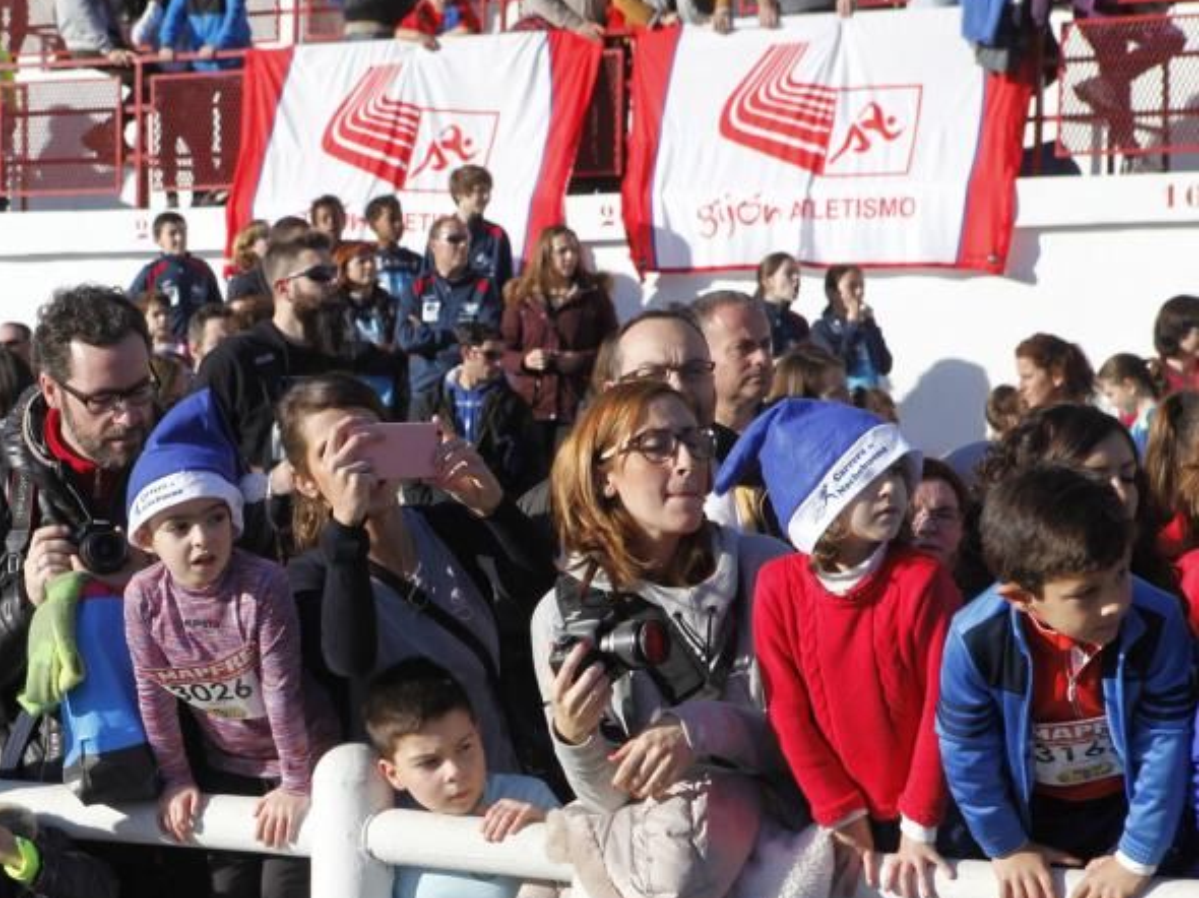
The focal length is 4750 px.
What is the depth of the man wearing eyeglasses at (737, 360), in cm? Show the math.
Opposite edges: (699, 297), (727, 449)
Real size ~ 39.6 cm
Size in the image = sqrt((727 - 699)**2 + (449 - 297)**2) = 155 px
Depth = focal length * real size / size in the image = 4750 * 39.6 / 155 = 1213.5 cm
